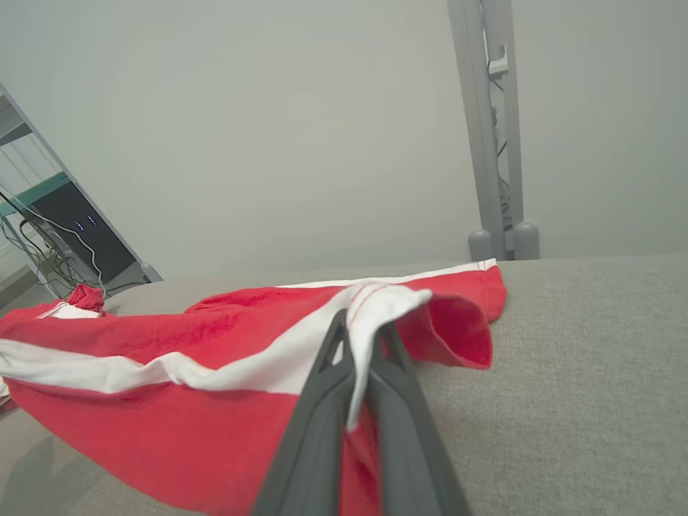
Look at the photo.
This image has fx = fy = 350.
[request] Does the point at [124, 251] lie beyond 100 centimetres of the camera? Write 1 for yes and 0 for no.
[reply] 1
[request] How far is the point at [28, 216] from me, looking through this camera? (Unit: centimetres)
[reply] About 160.9 centimetres
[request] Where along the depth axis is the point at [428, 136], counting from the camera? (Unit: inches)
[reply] About 21.4 inches
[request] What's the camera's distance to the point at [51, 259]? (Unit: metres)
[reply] About 1.722 metres
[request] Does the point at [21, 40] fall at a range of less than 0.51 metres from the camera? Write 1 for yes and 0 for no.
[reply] 0
